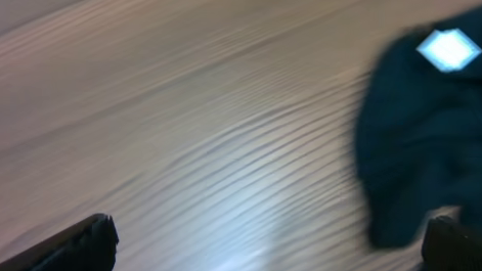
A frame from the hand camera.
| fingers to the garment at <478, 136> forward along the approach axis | 23.2 centimetres |
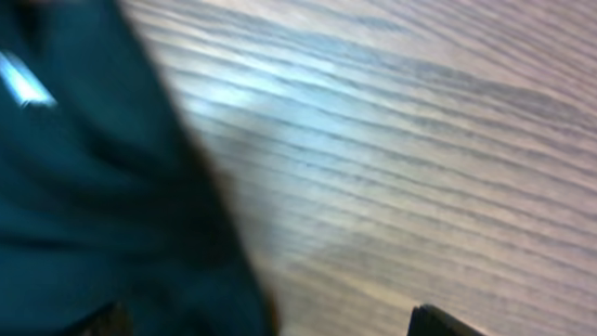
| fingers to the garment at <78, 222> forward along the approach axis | 6.9 centimetres |
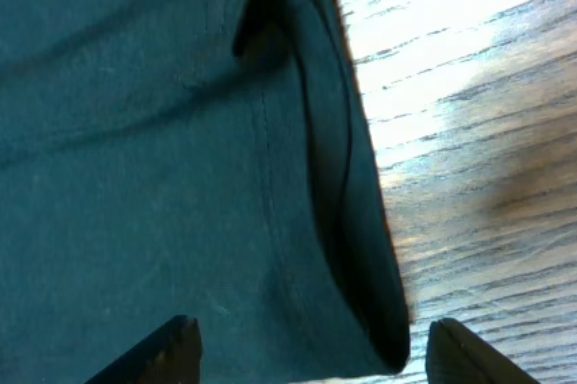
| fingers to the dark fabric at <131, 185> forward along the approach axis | 7.6 centimetres |
